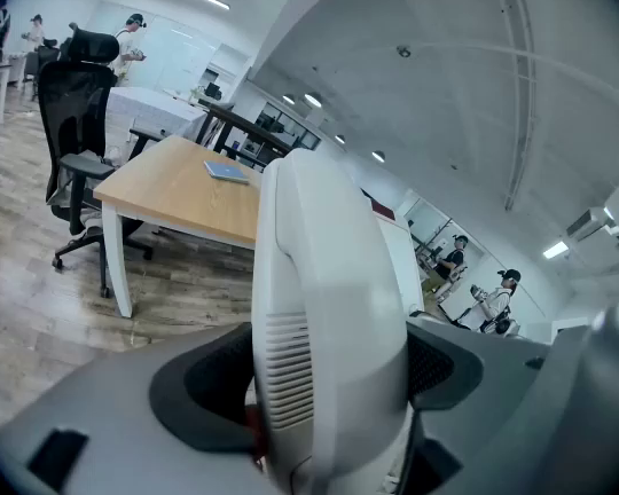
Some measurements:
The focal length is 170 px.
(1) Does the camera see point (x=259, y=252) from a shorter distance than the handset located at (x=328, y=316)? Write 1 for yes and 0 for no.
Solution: 0
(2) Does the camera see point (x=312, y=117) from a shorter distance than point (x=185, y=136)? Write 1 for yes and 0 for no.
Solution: 0
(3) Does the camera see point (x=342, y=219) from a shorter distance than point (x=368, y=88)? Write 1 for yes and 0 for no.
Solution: 1
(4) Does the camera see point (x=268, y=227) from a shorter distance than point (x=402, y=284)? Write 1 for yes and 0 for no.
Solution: 1
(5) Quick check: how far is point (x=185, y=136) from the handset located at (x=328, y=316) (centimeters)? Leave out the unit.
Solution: 193.4
